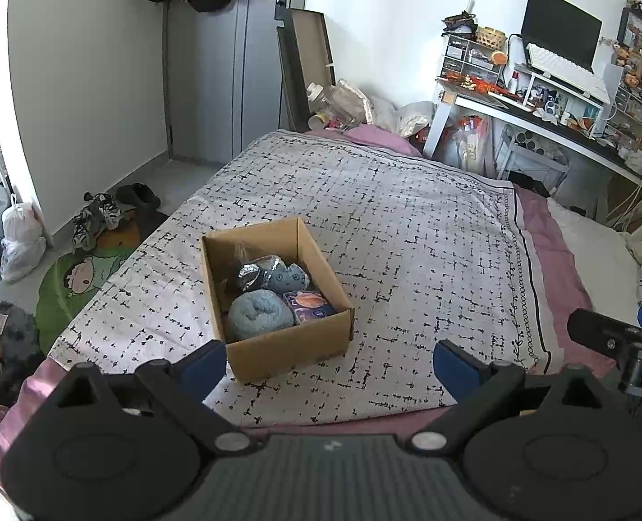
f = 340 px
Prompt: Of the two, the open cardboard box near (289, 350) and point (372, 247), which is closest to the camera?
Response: The open cardboard box near (289, 350) is closest.

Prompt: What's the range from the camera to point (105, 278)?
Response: 107.7 centimeters from the camera.

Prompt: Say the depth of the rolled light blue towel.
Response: The rolled light blue towel sits about 41.1 centimeters away.

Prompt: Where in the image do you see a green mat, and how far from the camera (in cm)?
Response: (73, 283), 103.2 centimeters

